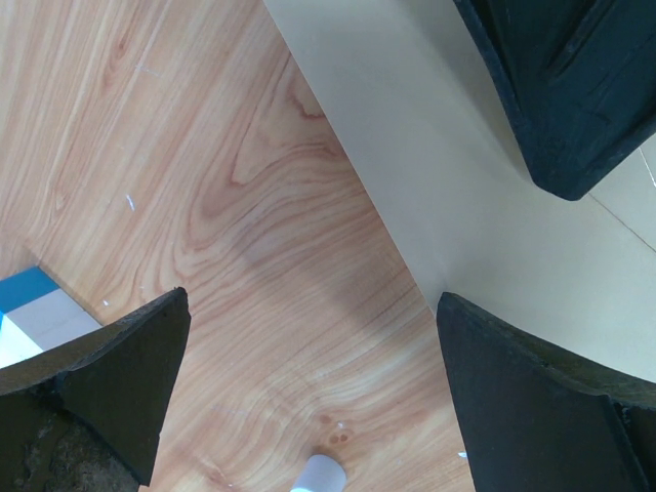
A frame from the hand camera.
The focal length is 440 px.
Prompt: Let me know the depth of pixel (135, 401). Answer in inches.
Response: 4.1 inches.

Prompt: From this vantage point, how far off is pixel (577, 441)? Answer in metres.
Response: Close to 0.073 metres.

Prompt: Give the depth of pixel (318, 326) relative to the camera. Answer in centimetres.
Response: I'd say 17.8 centimetres.

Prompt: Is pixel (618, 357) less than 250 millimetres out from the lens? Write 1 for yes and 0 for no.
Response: 1

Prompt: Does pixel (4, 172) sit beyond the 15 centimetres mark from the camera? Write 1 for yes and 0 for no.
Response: 1

